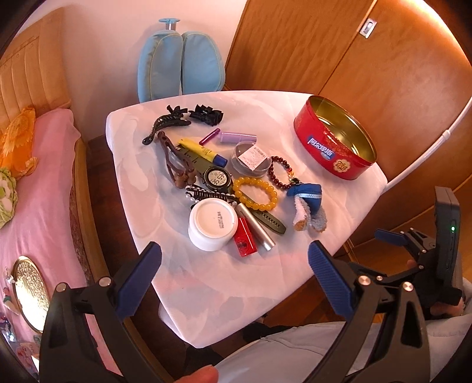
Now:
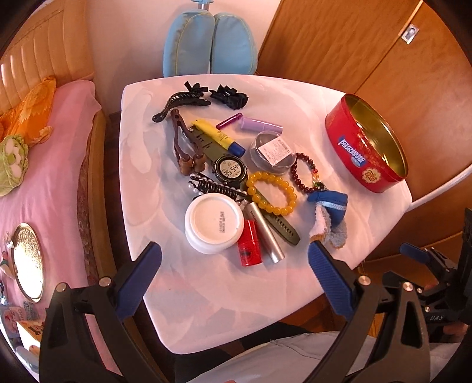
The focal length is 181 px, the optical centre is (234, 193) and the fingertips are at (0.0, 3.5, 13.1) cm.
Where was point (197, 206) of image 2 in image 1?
[198, 209]
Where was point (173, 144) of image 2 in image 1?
[165, 163]
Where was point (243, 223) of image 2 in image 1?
[237, 219]
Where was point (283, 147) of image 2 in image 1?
[259, 153]
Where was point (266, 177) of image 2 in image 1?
[248, 181]
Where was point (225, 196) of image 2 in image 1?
[219, 199]
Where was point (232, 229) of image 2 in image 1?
[229, 225]
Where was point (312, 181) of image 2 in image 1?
[288, 178]
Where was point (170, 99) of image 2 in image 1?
[156, 122]
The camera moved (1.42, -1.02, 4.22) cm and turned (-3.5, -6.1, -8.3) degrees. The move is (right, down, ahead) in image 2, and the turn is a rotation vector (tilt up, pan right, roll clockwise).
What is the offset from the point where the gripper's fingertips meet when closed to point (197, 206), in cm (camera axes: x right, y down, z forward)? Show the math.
Match in image 1: (198, 209)
Lens distortion: small
Without the rotation = (198, 209) rotated by (3.5, 6.1, 8.3) degrees = (217, 194)
Disparity in x = 217 - 197 = 20 px
Pixels from centre = 217 - 234 = -17 px
Depth = (focal length * move right - pixels from centre * move ahead) / disparity = (181 * 1.42 - (-17) * 4.22) / 20 = (257.02 - (-71.74)) / 20 = 328.76 / 20 = 16.4 cm
Right of the camera = (x - centre x) * depth / focal length = (197 - 234) * 16.4 / 181 = -3.4 cm
Down from the camera = (y - centre y) * depth / focal length = (206 - 193) * 16.4 / 181 = 1.2 cm
Offset = (right, down, depth) - fingertips = (-3.4, 1.2, 16.4) - (0.0, 3.5, 13.1) = (-3.4, -2.3, 3.3) cm
Is that point where the fingertips would close? no
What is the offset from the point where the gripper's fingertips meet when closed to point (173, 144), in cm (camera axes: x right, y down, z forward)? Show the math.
Match in image 1: (165, 163)
Lens distortion: small
Without the rotation = (165, 163) rotated by (3.5, 6.1, 8.3) degrees = (191, 145)
Disparity in x = 191 - 173 = 18 px
Pixels from centre = 191 - 234 = -43 px
Depth = (focal length * move right - pixels from centre * move ahead) / disparity = (181 * 1.42 - (-43) * 4.22) / 18 = (257.02 - (-181.46)) / 18 = 438.48 / 18 = 24.4 cm
Right of the camera: about -8.7 cm
Down from the camera: about -6.9 cm
Offset = (right, down, depth) - fingertips = (-8.7, -6.9, 24.4) - (0.0, 3.5, 13.1) = (-8.7, -10.4, 11.3) cm
Is that point where the fingertips would close? no
